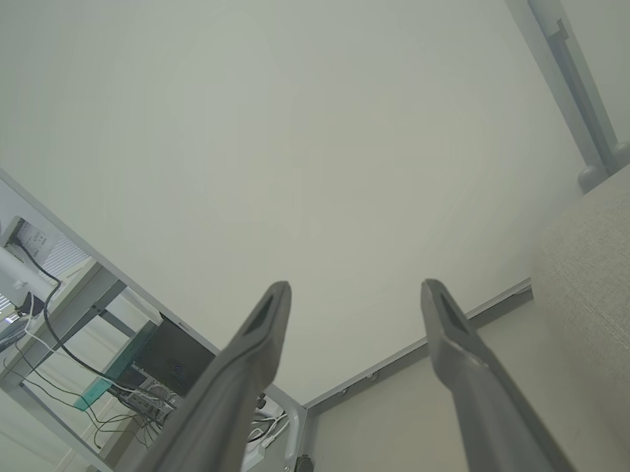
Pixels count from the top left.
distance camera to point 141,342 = 1542 millimeters
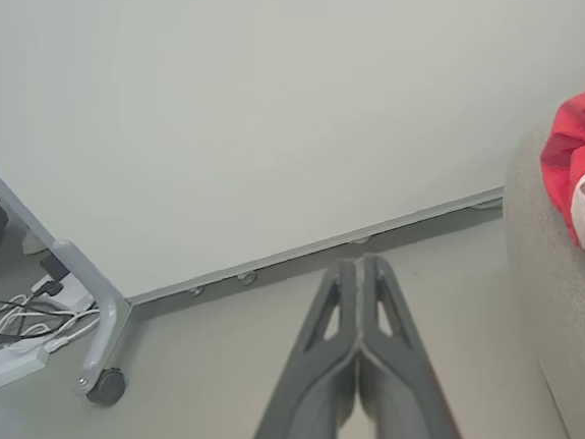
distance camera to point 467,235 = 864 millimeters
